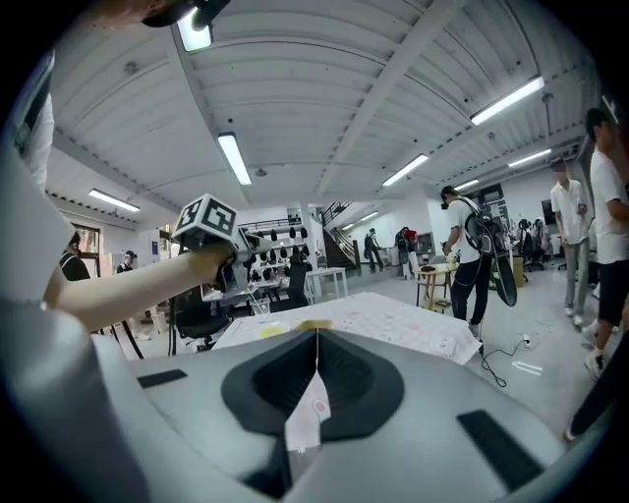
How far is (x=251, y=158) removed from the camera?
225.0 centimetres

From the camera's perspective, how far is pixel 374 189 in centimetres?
438.3

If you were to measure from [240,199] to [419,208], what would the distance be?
5.408 metres

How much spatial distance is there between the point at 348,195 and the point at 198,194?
4.085 metres

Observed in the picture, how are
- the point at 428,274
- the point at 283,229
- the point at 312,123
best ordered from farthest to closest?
the point at 283,229, the point at 312,123, the point at 428,274

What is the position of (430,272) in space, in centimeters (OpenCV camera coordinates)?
(125.8, 21.5, 140.9)

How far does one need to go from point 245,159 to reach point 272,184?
1.090m

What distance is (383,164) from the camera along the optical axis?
9.862 feet

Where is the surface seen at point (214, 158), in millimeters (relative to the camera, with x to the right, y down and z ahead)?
(-1719, -1587, 1947)

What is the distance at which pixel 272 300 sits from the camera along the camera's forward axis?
238.7 centimetres

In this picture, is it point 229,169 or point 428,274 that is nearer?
point 428,274

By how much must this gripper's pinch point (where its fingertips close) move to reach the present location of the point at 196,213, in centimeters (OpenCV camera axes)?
(-17.1, -11.1, 7.2)

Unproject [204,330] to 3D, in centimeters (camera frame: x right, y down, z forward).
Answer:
(-121.5, 83.6, 127.2)

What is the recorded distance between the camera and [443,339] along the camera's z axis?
0.299 meters

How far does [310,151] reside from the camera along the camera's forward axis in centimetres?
238.1

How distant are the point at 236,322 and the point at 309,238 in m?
3.285

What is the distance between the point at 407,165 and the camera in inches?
90.78

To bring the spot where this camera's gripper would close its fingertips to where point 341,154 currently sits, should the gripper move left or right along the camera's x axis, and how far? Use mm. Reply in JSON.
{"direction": "right", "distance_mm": 434}

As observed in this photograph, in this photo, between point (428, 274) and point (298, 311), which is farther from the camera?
point (428, 274)

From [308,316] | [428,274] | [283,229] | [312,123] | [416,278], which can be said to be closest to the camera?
[308,316]

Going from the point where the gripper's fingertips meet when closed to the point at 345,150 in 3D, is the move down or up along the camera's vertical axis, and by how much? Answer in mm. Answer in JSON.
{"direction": "up", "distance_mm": 1785}

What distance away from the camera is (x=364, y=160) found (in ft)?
9.255

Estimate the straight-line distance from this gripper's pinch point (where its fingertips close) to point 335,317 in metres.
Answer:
0.567

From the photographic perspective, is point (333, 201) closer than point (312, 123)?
No

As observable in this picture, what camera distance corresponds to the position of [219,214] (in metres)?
0.206

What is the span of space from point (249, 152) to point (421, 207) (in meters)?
4.890

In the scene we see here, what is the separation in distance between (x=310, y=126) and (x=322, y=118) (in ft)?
0.733
